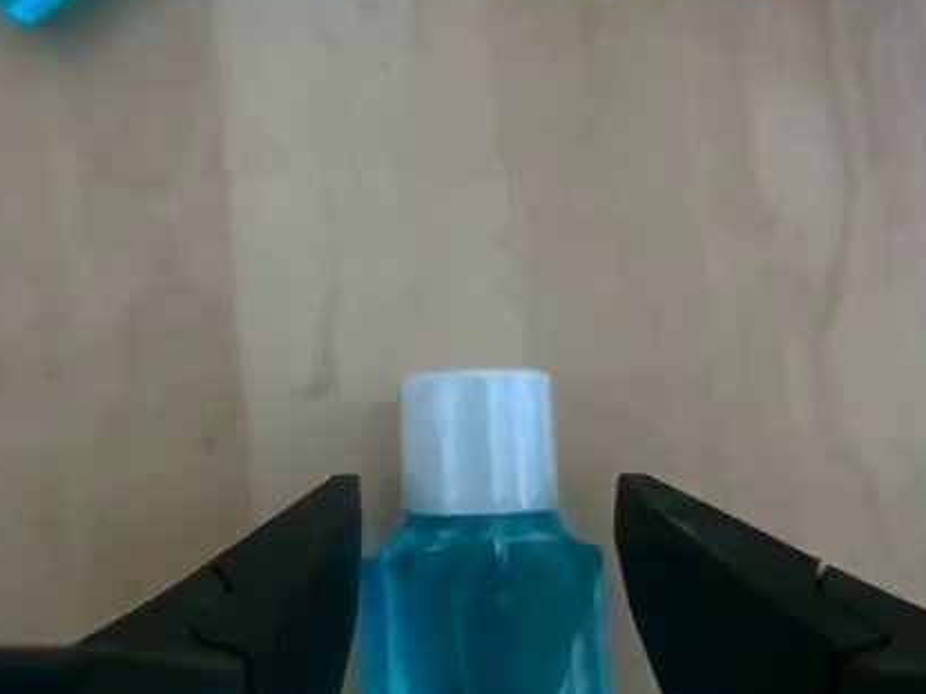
(1) How do I reposition the tool tip sideways and up or down so it's aimed at the white cap?
Solution: You'd go 0.3 centimeters left and 1.4 centimeters up.
